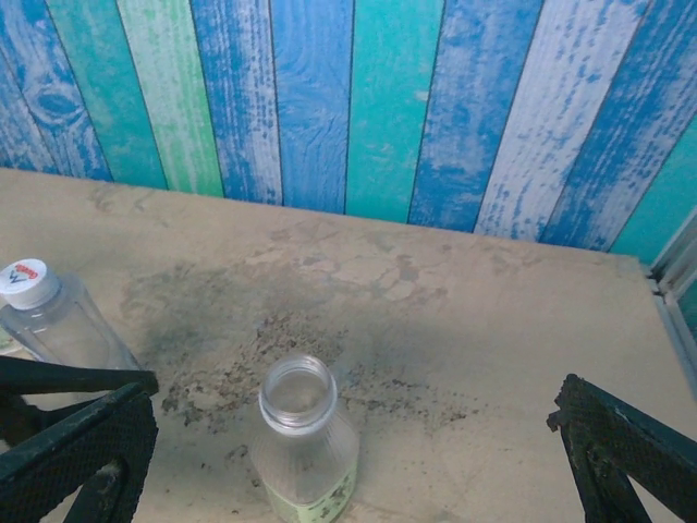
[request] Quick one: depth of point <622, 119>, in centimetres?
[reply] 47.8
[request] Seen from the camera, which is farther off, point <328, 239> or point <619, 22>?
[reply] point <328, 239>
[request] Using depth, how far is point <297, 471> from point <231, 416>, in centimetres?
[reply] 19.3
